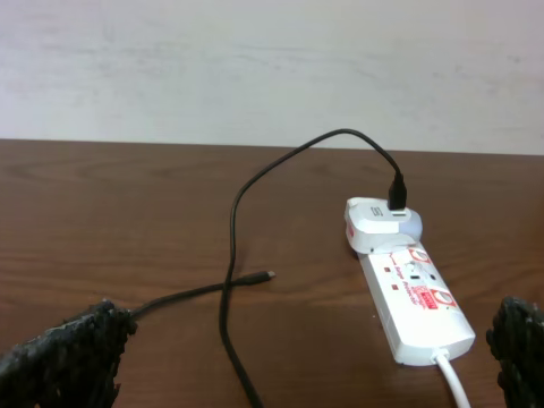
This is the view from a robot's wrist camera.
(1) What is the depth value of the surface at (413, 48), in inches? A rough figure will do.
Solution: 21 in
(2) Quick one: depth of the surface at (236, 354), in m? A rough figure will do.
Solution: 0.27 m
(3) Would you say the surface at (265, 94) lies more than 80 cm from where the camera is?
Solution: no
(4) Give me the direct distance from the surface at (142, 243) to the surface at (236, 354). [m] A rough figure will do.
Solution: 0.17 m
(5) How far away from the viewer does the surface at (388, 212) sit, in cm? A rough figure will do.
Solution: 35 cm
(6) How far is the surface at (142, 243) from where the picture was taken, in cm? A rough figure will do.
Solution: 39 cm
